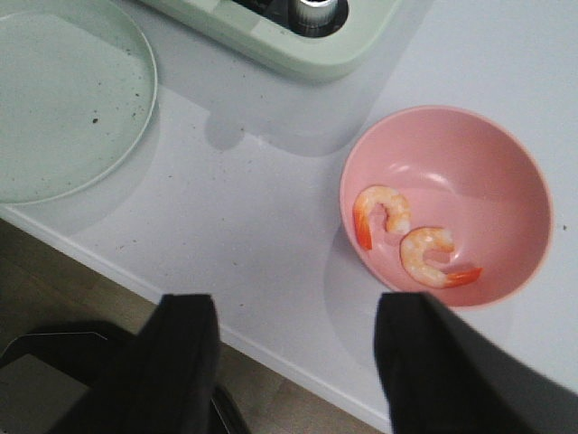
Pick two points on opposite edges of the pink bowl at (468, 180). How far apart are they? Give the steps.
True size: about 13.1 cm
Edge pixels: (342, 175), (550, 234)
Size in the image = sqrt((550 - 342)^2 + (234 - 175)^2) = 216 px
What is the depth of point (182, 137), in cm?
33.9
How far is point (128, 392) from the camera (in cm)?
7.5
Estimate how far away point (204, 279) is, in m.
0.307
